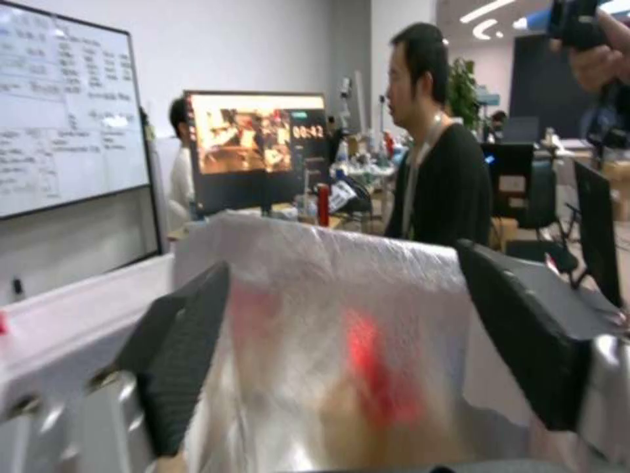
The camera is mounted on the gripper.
(1) From where the camera sits, does the spot at pixel column 218, row 166 lie nearer than the spot at pixel column 33, row 235? (Y/N)
Solution: Y
(2) what is distance of the spot at pixel column 112, row 47 to the camera
Measure in m. Just the number.
Solution: 2.31
(3) What's the distance from my viewpoint to the spot at pixel column 90, row 246 (m)? Just the number.
Solution: 2.46
(4) Checking: how far is the spot at pixel column 27, row 169 from my camera right now (m)? Just the number.
Solution: 1.88
(5) For this image, determine the depth of the spot at pixel column 176, row 39. Measure in m. Just the number.
Solution: 2.92
(6) Would you say the spot at pixel column 122, row 216 lies more than 5 metres from where the camera is? (Y/N)
Solution: N
